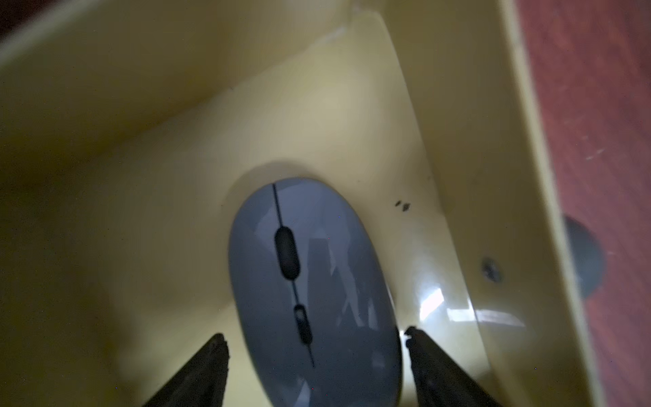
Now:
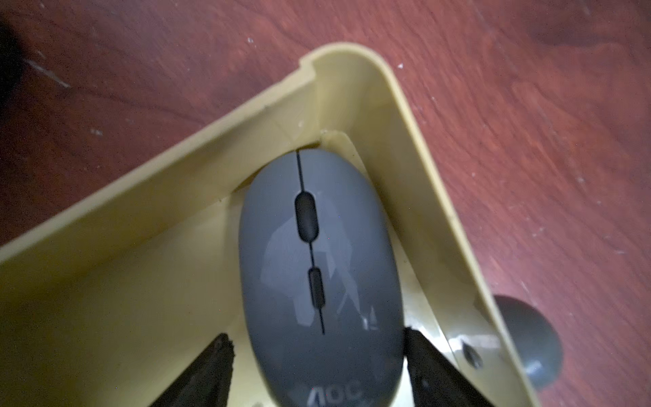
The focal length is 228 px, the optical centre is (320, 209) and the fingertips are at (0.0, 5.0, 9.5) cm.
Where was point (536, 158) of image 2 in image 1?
[615, 60]
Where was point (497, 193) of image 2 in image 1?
[553, 103]
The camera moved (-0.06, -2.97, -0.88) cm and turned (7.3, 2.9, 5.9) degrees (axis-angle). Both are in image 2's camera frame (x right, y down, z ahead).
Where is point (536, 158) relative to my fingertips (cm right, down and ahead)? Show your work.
Same point in image 1: (615, 60)
Lens distortion: small
With the camera's turn undone = (615, 60) rotated by (-7.3, -2.9, -5.9) degrees = (553, 81)
Shift in y = 81 - 158 = -77 px
Pixels from centre = 81 - 209 = -128 px
Depth = (focal length · move down - pixels from centre · move ahead) / shift = (228 · (-2.97) - (-128) · (-0.88)) / (-77) = (-677.16 - 112.64) / (-77) = -789.8 / (-77) = 10.3 cm
Right of the camera = (x - centre x) · depth / focal length = (536 - 320) · 10.3 / 228 = 9.8 cm
Down from the camera = (y - centre y) · depth / focal length = (158 - 209) · 10.3 / 228 = -2.3 cm
Offset = (right, down, depth) - fingertips = (9.8, -2.3, 10.3) - (0.0, 5.0, 9.5) = (9.8, -7.3, 0.8) cm
Between the fingers? no
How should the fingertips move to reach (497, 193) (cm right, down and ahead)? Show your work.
Same point in image 1: (553, 103)
Lens distortion: small
With the camera's turn undone = (553, 103) rotated by (-7.3, -2.9, -5.9) degrees = (510, 120)
Shift in y = 120 - 193 = -73 px
Pixels from centre = 120 - 209 = -89 px
Depth = (focal length · move down - pixels from centre · move ahead) / shift = (228 · (-2.97) - (-89) · (-0.88)) / (-73) = (-677.16 - 78.32) / (-73) = -755.48 / (-73) = 10.3 cm
Right of the camera = (x - centre x) · depth / focal length = (497 - 320) · 10.3 / 228 = 8.0 cm
Down from the camera = (y - centre y) · depth / focal length = (193 - 209) · 10.3 / 228 = -0.7 cm
Offset = (right, down, depth) - fingertips = (8.0, -0.7, 10.3) - (0.0, 5.0, 9.5) = (8.0, -5.7, 0.8) cm
Between the fingers? no
